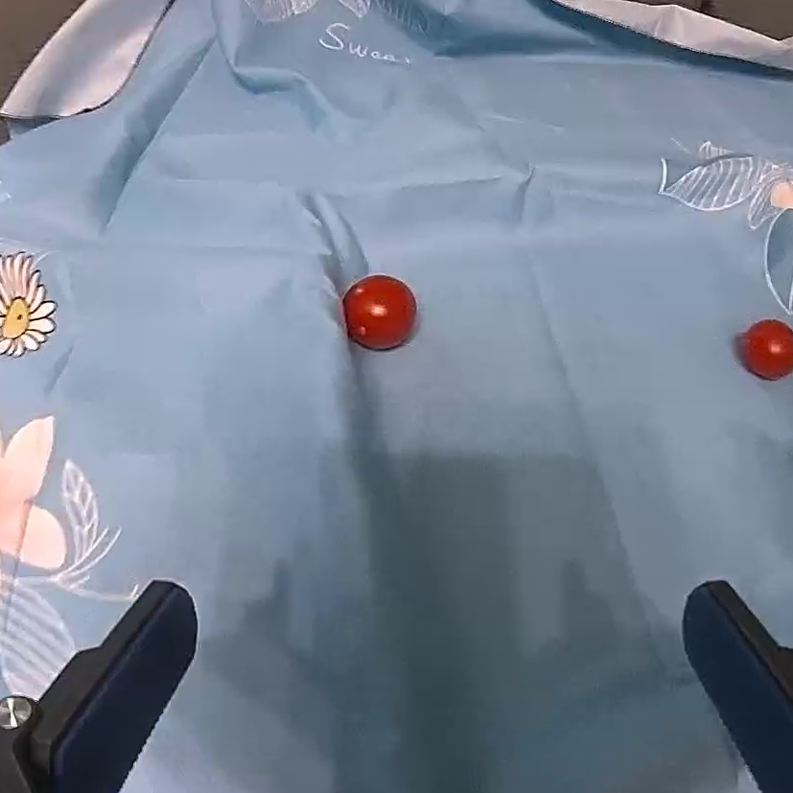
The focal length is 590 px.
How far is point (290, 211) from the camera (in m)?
0.248
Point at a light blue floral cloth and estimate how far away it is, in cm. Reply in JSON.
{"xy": [438, 764], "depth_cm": 14.7}
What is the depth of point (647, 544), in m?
0.199
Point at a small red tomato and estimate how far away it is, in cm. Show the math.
Pixel: (380, 305)
Opposite edges: (379, 274), (379, 350)
Apparent size = 350 - 274 = 76 px
True size ≈ 3.2 cm
Distance = focal length × true size / apparent size = 590 × 3.2 / 76 = 24.8 cm
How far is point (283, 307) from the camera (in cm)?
21.7
